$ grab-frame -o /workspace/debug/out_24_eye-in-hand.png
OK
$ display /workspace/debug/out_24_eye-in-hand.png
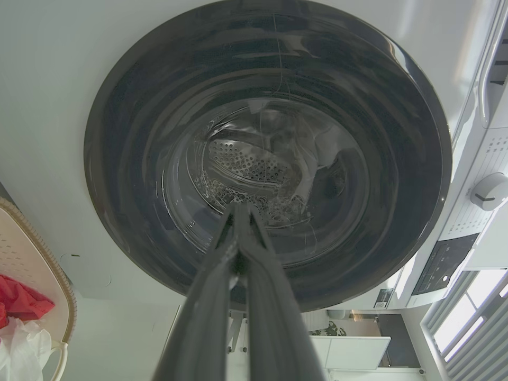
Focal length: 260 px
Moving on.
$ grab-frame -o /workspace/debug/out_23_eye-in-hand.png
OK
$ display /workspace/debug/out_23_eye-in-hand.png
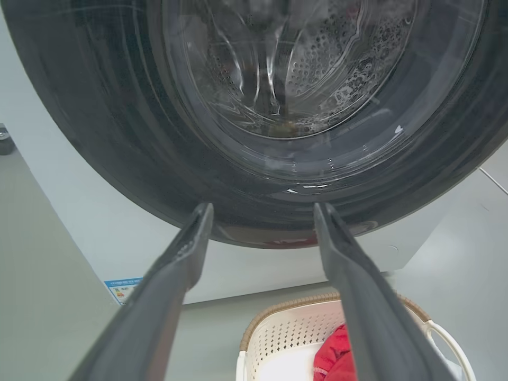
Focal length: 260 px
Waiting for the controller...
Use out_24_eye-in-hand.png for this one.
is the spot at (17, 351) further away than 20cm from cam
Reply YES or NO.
YES

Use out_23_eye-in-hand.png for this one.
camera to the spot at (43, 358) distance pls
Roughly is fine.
Its depth is about 41cm.

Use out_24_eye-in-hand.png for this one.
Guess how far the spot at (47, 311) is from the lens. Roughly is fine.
I'd estimate 40cm.

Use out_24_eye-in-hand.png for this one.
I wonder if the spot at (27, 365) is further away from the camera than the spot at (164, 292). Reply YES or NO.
NO

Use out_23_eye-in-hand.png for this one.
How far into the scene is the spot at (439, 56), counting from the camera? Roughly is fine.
Roughly 28cm.

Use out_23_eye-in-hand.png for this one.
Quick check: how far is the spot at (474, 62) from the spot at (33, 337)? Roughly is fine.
approx 76cm

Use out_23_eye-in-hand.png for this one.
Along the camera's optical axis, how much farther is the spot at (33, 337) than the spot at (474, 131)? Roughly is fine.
The spot at (33, 337) sits 14cm further back.

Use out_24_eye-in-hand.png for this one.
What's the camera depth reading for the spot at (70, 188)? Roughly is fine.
46cm or so.

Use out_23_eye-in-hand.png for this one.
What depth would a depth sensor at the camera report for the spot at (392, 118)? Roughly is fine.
Close to 32cm.

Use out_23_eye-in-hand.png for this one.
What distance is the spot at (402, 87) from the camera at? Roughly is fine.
Approximately 31cm.

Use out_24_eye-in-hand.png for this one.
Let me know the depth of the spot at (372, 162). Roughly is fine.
Approximately 37cm.

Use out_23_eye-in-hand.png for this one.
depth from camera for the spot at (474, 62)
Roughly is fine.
It's about 27cm away.

